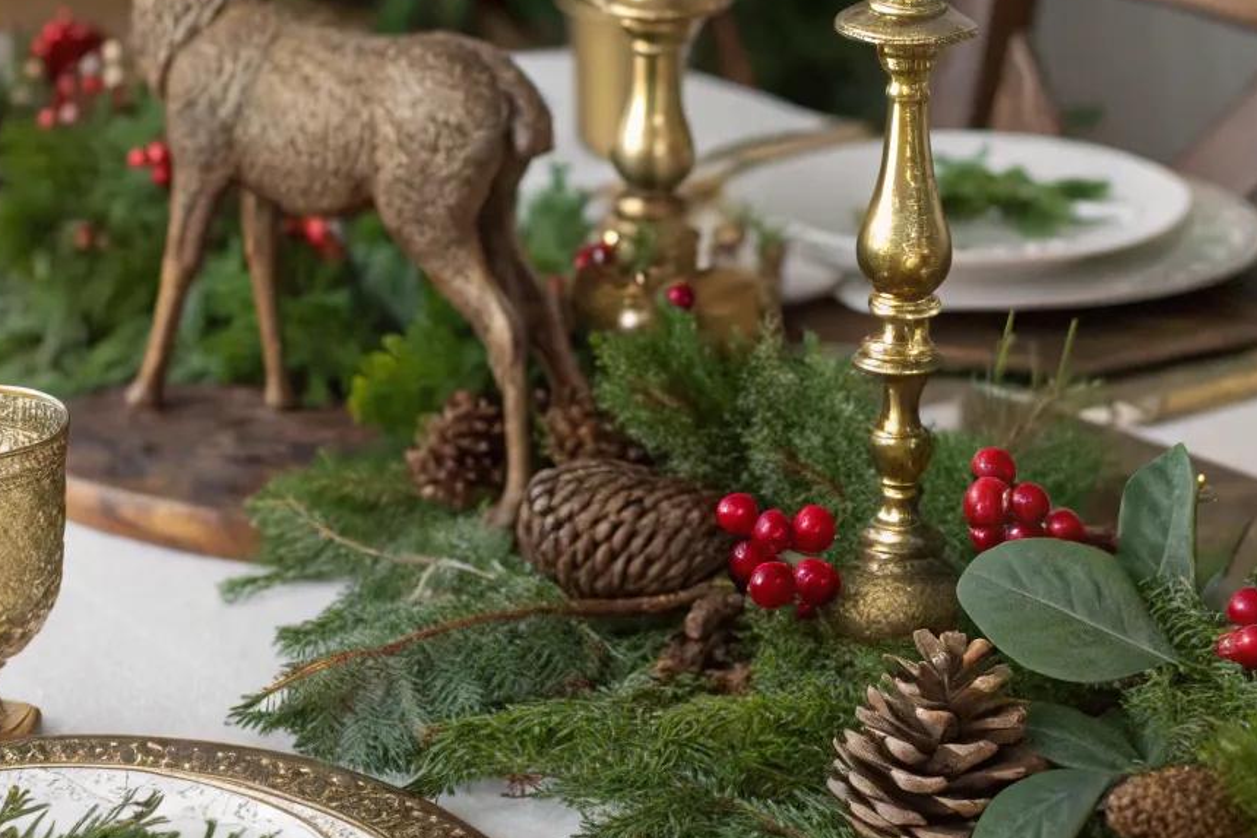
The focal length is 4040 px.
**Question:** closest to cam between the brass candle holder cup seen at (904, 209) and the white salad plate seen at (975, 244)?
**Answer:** The closer one is the brass candle holder cup.

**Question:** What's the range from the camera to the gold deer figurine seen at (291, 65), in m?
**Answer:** It's about 1.65 m away.

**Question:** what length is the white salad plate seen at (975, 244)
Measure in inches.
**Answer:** It comes to about 8 in.

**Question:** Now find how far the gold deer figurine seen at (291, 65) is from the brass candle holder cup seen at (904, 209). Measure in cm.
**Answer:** My estimate is 37 cm.

